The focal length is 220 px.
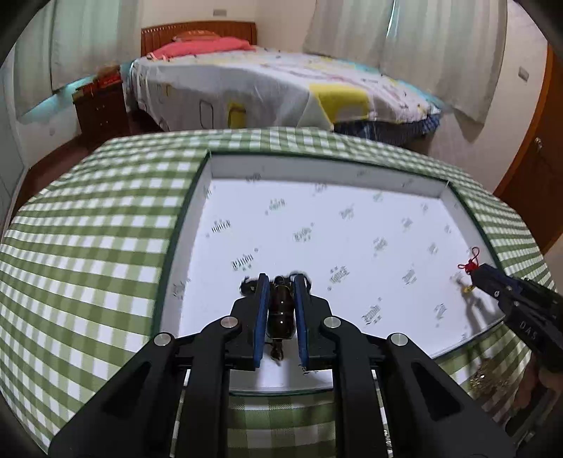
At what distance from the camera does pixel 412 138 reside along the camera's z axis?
1026 millimetres

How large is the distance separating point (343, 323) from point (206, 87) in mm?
725

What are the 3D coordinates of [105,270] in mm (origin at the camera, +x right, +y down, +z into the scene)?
(-153, 38, 139)

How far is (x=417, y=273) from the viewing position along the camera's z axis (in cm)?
17.5

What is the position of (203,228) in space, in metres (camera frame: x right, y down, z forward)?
(-0.069, 0.001, 0.182)

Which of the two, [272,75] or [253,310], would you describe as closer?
[253,310]

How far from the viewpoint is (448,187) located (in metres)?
0.245

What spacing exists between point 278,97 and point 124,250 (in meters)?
0.407

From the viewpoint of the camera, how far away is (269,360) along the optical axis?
0.118 m

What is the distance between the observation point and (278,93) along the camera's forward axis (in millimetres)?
398

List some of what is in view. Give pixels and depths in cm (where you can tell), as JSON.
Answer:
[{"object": "nightstand", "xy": [100, 109]}, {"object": "shallow white tray", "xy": [330, 166], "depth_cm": 23.1}, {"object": "bed", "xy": [267, 92], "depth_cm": 41.4}]

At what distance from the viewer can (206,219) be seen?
0.189m

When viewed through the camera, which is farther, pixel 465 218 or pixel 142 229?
pixel 465 218

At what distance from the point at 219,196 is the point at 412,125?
1087 mm

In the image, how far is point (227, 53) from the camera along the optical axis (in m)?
1.134

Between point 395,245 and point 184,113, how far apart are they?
0.873 metres

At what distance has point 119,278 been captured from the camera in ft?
0.454

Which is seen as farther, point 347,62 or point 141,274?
point 347,62
